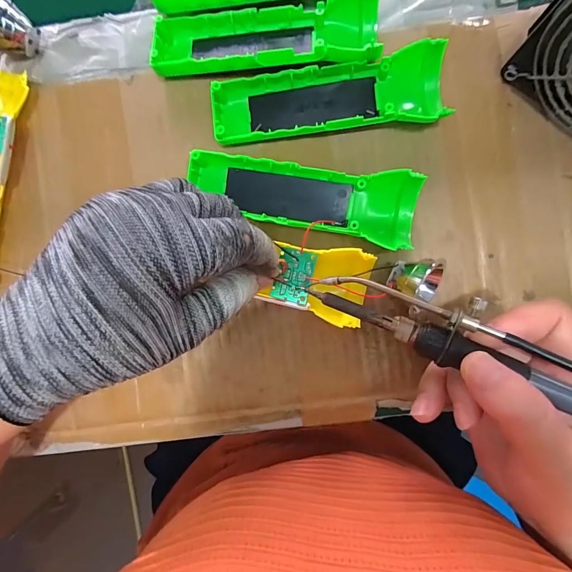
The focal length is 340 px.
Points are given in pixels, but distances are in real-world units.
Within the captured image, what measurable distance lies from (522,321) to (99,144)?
0.30m

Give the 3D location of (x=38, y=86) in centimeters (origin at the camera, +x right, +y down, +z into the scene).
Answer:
(-19.2, -15.4, 26.5)

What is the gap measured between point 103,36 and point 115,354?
0.874ft

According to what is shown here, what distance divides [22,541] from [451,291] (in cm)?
59.7

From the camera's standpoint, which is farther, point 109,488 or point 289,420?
point 109,488

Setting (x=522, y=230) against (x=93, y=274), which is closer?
(x=93, y=274)

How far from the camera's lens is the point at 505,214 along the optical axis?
0.830 ft

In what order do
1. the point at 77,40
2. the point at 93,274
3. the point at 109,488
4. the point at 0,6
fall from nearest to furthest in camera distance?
1. the point at 93,274
2. the point at 0,6
3. the point at 77,40
4. the point at 109,488

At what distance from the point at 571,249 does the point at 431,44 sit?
17.5 centimetres

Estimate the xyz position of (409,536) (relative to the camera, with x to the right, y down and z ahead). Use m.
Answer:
(0.069, 0.140, 0.191)

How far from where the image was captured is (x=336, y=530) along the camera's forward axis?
19.5 centimetres

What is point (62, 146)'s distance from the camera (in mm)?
262

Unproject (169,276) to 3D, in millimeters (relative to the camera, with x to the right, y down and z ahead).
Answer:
(-49, -4, 144)

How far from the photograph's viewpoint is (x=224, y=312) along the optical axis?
7.22 inches

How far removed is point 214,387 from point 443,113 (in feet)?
0.82

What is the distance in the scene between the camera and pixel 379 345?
25.3 cm

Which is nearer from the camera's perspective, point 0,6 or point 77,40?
point 0,6

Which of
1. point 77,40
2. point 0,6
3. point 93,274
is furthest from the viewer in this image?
point 77,40

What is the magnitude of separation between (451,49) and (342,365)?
250mm

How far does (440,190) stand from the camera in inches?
9.98

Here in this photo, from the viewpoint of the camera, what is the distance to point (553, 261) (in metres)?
0.25

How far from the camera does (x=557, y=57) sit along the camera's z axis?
0.21 metres

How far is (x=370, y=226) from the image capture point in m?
0.25
